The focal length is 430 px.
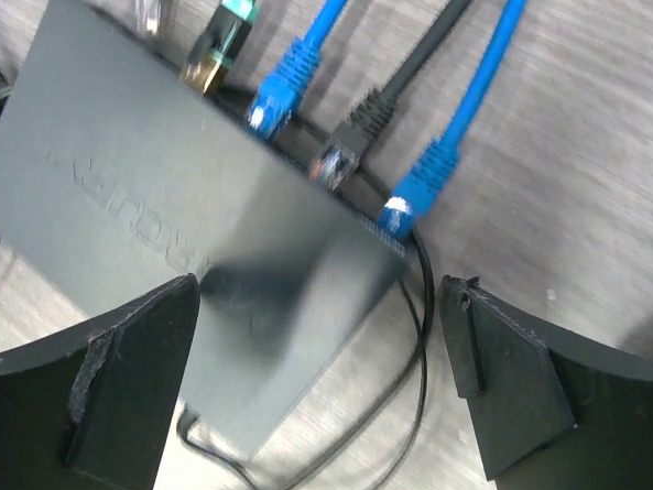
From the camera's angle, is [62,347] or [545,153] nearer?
[62,347]

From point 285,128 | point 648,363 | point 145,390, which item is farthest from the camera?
point 285,128

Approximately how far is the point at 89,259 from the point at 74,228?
1.3cm

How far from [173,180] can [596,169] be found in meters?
0.14

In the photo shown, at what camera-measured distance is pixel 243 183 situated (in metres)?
0.14

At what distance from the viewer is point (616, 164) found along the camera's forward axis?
138 mm

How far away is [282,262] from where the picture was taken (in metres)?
0.14

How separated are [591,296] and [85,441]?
15.2 cm

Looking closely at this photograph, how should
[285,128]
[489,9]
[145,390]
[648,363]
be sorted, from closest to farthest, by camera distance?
[648,363] → [145,390] → [489,9] → [285,128]

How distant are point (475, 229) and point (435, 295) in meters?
0.03

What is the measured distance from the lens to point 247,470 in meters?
0.20

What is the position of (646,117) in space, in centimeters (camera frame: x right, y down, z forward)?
(10.1, -4.0, 13.3)

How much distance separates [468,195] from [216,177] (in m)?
0.09

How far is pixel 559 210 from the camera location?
145mm

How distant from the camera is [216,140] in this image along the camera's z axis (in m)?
0.14

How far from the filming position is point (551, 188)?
0.14 metres

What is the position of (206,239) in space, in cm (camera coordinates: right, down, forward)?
(-4.1, -0.2, 14.8)

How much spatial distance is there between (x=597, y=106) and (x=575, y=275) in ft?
0.18

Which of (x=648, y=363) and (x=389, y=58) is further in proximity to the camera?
(x=389, y=58)

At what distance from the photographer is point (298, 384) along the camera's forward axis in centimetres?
14.7

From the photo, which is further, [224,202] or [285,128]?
[285,128]

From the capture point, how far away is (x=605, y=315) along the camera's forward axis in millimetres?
145

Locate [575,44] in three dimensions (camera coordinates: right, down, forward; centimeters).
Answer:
(8.0, -6.4, 13.6)
